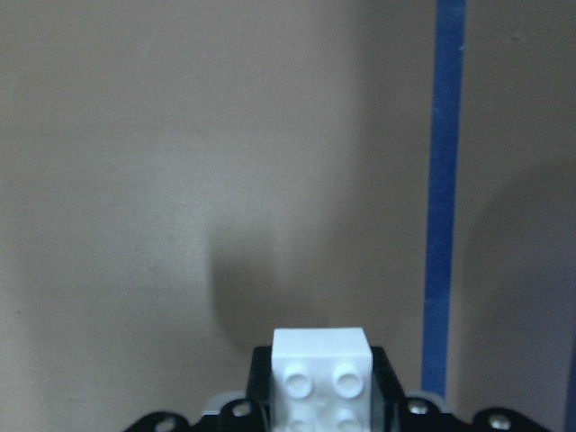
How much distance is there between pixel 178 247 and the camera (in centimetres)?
16.0

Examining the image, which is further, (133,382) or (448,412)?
(133,382)

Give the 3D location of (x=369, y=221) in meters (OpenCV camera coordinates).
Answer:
(0.030, 0.002, 0.157)

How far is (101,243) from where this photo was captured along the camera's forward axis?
0.160m

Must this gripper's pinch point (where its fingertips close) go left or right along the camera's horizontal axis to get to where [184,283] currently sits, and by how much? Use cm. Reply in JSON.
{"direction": "left", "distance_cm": 5.4}

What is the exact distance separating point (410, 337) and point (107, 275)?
12.1 cm

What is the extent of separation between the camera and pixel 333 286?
0.532ft

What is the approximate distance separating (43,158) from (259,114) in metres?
0.082

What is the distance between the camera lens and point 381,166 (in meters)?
0.154

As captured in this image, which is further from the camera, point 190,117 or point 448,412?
point 190,117

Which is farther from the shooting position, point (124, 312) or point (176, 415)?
point (124, 312)

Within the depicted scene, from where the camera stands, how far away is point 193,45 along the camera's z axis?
14.6cm

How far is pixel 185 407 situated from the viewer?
0.566 feet

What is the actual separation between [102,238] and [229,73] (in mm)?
79

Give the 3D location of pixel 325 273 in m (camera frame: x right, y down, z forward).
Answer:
(0.014, 0.021, 0.161)

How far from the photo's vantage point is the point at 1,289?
0.537 feet

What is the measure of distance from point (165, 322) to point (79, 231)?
0.048 meters

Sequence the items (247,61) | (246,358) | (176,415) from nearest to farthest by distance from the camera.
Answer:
(176,415), (247,61), (246,358)

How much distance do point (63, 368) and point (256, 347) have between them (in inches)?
3.25

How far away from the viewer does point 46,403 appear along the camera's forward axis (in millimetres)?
173

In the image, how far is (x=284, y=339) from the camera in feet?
0.472

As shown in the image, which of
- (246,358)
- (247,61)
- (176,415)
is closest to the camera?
(176,415)

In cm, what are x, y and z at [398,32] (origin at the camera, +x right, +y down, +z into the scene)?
(3.7, -6.4, 14.5)

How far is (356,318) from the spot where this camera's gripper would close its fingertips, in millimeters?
23

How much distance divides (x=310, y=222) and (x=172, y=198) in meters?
0.053

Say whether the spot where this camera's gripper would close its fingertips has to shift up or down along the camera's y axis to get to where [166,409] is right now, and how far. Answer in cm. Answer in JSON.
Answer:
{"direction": "down", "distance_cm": 2.2}

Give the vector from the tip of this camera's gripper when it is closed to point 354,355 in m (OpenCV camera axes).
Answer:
(0.008, -0.013, -0.025)
